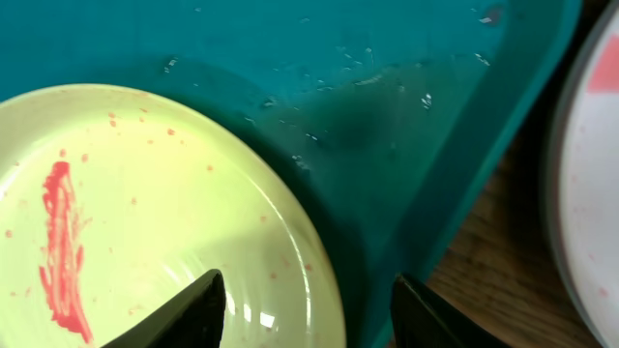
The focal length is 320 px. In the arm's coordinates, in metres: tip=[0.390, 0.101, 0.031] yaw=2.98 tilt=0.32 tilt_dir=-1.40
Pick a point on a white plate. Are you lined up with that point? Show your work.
White plate: at (142, 197)
Where the gripper would land: (314, 254)
Offset right in the picture ~ -0.070 m
Offset up in the picture ~ 0.020 m
Picture right, in the arm's axes = (cos(yaw), sin(yaw)) = (cos(2.98), sin(2.98)) = (-0.987, 0.161)
Picture up, in the arm's axes = (-sin(yaw), cos(yaw)) = (-0.161, -0.987)
Move = offset right * picture right + offset up * picture up = -0.070 * (-0.987, 0.161) + 0.020 * (-0.161, -0.987) = (0.066, -0.031) m
Goal = tip + move = (0.390, 0.101) + (0.066, -0.031) = (0.456, 0.070) m
Length of the move = sqrt(0.066**2 + (-0.031)**2) = 0.073 m
Lined up (within 0.02 m)? 0.073 >= 0.02, so no
